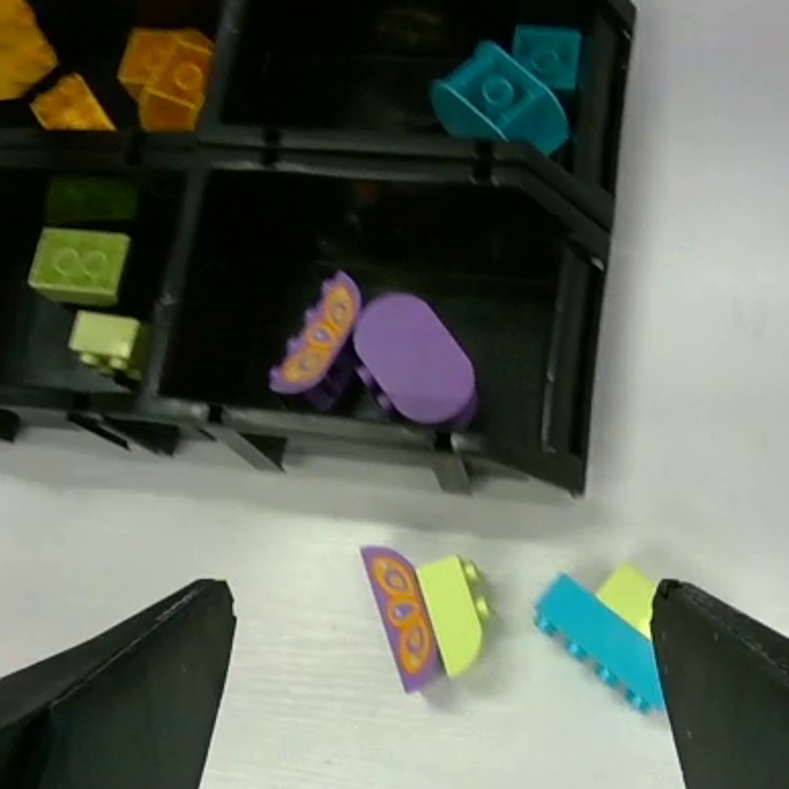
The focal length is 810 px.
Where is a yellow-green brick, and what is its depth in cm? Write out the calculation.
Pixel: (80, 264)
Edges: (71, 303), (84, 231)
Span in the image = sqrt((84 - 71)^2 + (303 - 231)^2) = 73 px
Real span ≈ 3.7 cm
Depth = focal length * real span / span in the image = 810 * 3.7 / 73 = 41.1 cm
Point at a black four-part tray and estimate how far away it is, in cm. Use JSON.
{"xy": [319, 168], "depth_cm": 32.6}
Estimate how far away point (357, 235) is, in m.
0.37
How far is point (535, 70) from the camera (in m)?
0.39
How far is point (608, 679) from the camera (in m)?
0.32
